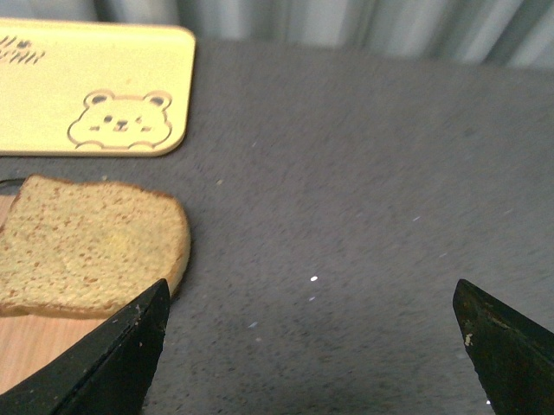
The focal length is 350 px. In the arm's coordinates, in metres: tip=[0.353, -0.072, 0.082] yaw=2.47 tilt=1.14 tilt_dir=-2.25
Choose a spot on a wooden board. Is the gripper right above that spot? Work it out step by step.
Wooden board: at (33, 341)
Where the gripper would land: (281, 386)
Gap right in the picture ~ -0.173 m
Gap up in the picture ~ 0.022 m
Picture right, in the arm's axes = (cos(yaw), sin(yaw)) = (cos(2.47), sin(2.47)) = (-0.783, 0.622)
Picture up, in the arm's axes = (-sin(yaw), cos(yaw)) = (-0.622, -0.783)
Move = gap right * picture right + gap up * picture up = -0.173 * (-0.783, 0.622) + 0.022 * (-0.622, -0.783) = (0.122, -0.125) m
New position = tip + move = (0.353, -0.072) + (0.122, -0.125) = (0.475, -0.197) m
Length of the move = sqrt(0.122**2 + (-0.125)**2) = 0.175 m
Lined up (within 0.02 m)? 0.175 >= 0.02, so no
